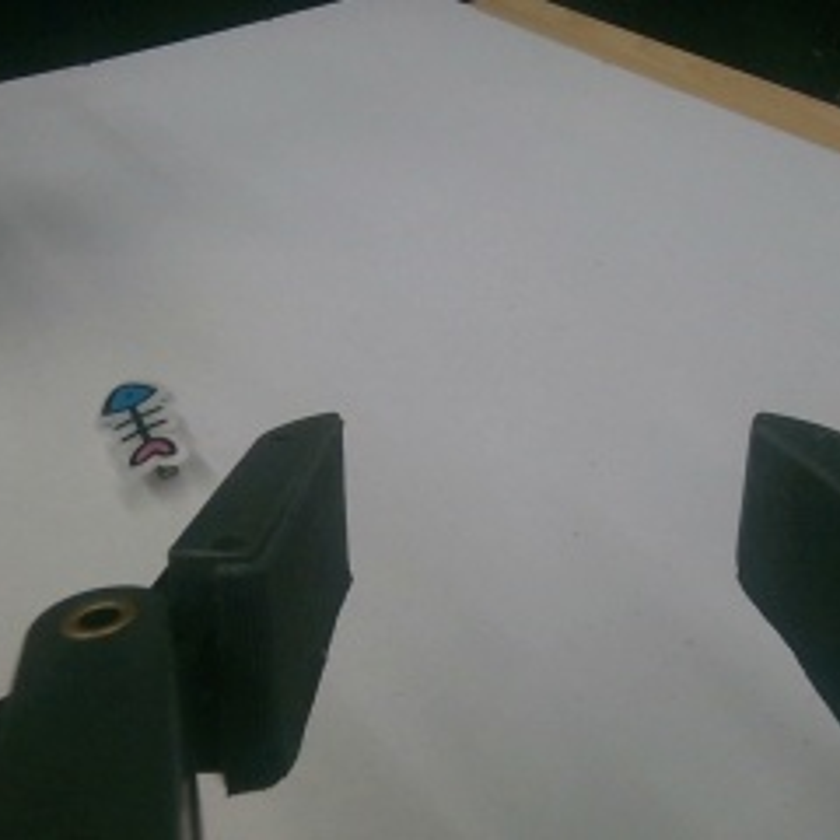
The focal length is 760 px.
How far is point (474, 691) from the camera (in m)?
0.18
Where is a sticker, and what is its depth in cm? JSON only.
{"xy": [141, 421], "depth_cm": 24.6}
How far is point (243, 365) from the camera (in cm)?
26.8
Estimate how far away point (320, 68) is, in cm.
47.3
